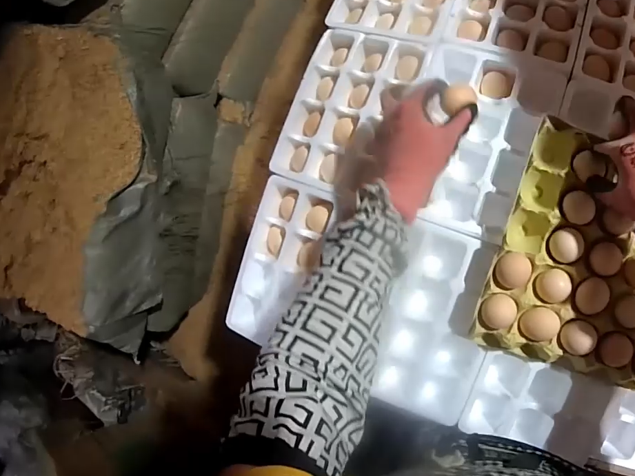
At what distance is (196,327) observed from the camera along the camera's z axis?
1.526 meters

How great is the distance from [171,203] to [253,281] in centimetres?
56.1

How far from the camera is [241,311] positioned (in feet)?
2.100

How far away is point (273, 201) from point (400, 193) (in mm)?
278

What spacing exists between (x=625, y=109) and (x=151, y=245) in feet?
3.226

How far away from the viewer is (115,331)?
0.987 m

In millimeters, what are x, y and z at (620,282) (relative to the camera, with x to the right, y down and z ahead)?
(332, 51, 380)

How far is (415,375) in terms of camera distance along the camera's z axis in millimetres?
535

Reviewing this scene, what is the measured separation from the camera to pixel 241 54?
1.302 metres

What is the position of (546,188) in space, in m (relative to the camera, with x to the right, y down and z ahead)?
(0.270, -0.060, 0.448)

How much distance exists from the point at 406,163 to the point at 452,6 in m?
0.297

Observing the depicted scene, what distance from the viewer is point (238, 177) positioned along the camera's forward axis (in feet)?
4.676

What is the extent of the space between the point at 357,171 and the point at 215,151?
0.893 metres

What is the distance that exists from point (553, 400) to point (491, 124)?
0.394 m

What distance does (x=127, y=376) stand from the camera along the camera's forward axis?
1.410m

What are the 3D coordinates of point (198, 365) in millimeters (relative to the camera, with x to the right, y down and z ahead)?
(-464, 470, 1504)

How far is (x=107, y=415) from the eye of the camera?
1.399 meters

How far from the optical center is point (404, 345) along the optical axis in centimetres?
54.8
